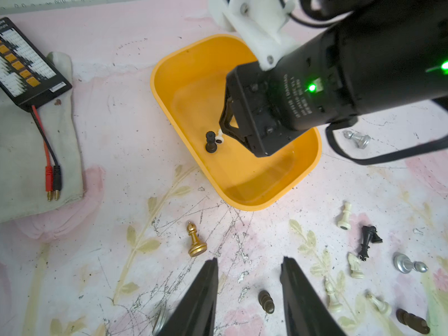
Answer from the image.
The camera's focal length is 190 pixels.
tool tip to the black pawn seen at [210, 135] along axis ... 19.2 centimetres
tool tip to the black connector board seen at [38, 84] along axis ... 22.7 centimetres
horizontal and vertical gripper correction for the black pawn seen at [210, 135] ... 5.7 centimetres left, 0.0 centimetres up
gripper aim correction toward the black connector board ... 30.5 centimetres left, 6.0 centimetres up
